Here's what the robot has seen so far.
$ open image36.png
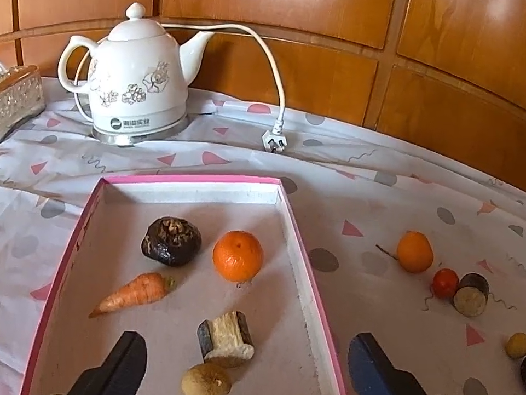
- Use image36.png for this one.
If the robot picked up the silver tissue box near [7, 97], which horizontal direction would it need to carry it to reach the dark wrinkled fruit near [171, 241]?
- Right
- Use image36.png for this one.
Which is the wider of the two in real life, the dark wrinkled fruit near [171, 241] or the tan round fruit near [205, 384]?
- The dark wrinkled fruit
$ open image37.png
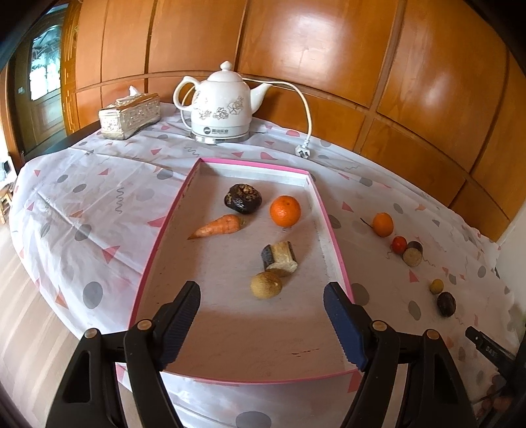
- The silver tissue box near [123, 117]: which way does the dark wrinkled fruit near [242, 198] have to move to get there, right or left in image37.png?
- Left
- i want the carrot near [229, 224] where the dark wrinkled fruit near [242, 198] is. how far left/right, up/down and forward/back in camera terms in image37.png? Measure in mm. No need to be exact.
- 12 millimetres to the right, then 33 millimetres up, then 29 millimetres forward
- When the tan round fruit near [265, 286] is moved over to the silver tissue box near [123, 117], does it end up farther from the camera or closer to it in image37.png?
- Farther
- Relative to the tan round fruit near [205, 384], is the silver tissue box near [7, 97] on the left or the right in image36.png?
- Left
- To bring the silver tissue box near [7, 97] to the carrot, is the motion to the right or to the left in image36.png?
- Right
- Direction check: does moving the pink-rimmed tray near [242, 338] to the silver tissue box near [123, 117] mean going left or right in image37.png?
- Left
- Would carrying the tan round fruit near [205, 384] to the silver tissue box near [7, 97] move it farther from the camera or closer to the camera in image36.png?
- Farther
